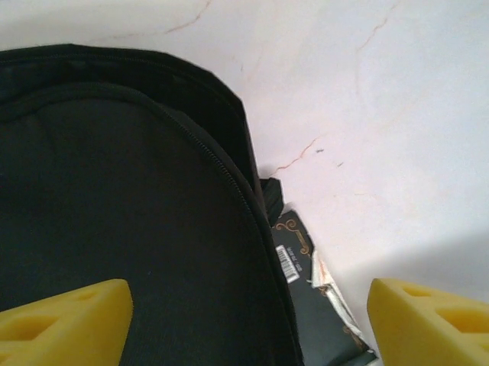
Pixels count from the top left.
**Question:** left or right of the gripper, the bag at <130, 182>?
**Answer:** Left.

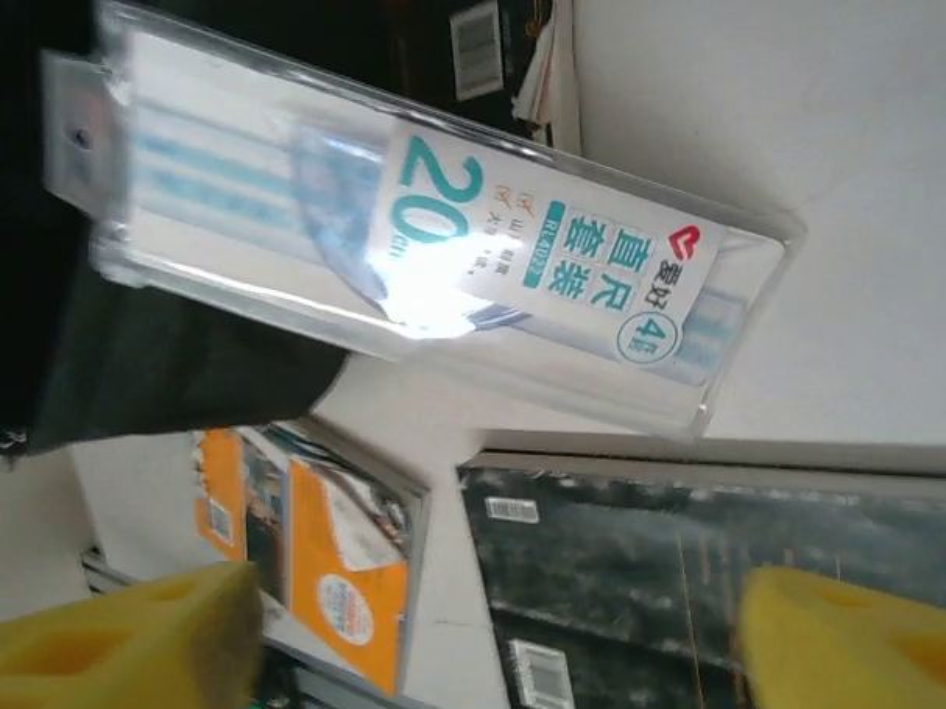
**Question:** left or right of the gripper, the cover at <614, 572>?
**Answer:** Right.

